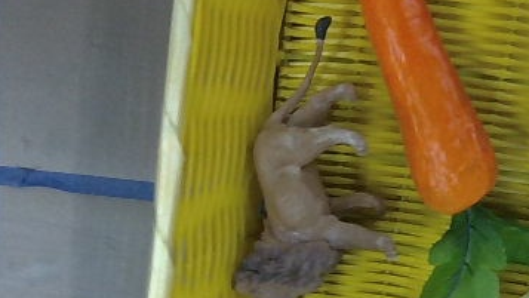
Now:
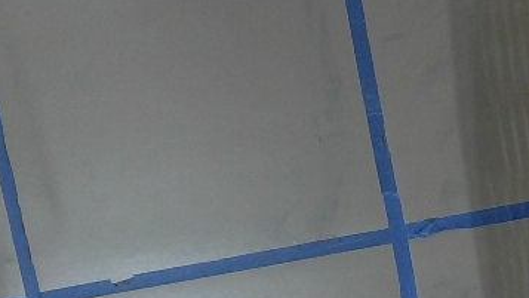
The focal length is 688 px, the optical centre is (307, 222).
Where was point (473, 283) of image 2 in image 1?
[60, 256]
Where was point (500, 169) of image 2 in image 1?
[117, 134]
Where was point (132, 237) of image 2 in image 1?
out of view
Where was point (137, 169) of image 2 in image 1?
out of view
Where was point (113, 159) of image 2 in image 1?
out of view
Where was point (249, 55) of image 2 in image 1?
out of view
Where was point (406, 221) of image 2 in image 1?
out of view
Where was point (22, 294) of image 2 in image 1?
out of view
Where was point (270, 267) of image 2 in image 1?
out of view
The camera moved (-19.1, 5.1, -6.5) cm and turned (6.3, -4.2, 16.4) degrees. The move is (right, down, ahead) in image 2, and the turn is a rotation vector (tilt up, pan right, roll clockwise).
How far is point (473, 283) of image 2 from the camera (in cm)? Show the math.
Same point in image 1: (60, 256)
Lens distortion: small
Without the rotation = (60, 256) rotated by (-6.3, 4.2, -16.4) degrees = (141, 391)
Shift in x = 141 - 473 = -332 px
Pixels from centre = 141 - 307 = -166 px
Depth = (focal length · move right - pixels from centre · move ahead) / shift = (688 · (-19.1) - (-166) · (-6.5)) / (-332) = (-13140.8 - 1079) / (-332) = -14219.8 / (-332) = 42.8 cm
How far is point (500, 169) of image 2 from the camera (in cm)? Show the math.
Same point in image 1: (117, 134)
Lens distortion: small
Without the rotation = (117, 134) rotated by (-6.3, 4.2, -16.4) degrees = (164, 259)
Shift in x = 164 - 500 = -336 px
Pixels from centre = 164 - 307 = -143 px
Depth = (focal length · move right - pixels from centre · move ahead) / shift = (688 · (-19.1) - (-143) · (-6.5)) / (-336) = (-13140.8 - 929.5) / (-336) = -14070.3 / (-336) = 41.9 cm
